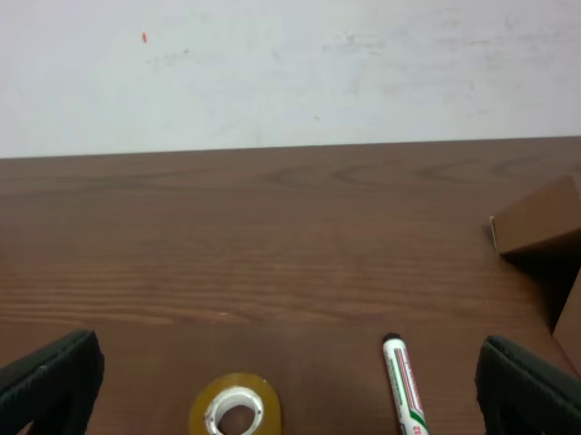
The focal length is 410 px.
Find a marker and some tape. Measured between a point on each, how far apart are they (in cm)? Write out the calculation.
Marker: pixel (395, 348), depth ~ 27.3 cm
Tape: pixel (239, 389), depth ~ 25.1 cm
Difference in the image plane ~ 10.4 cm
Depth difference = 27.3 - 25.1 = 2.2 cm
Straight-line distance = sqrt(difference in the image plane**2 + depth difference**2) = sqrt(10.4**2 + 2.2**2) = 10.6 cm
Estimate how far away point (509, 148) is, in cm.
56.1
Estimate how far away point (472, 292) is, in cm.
33.7
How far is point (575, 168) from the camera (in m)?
0.507
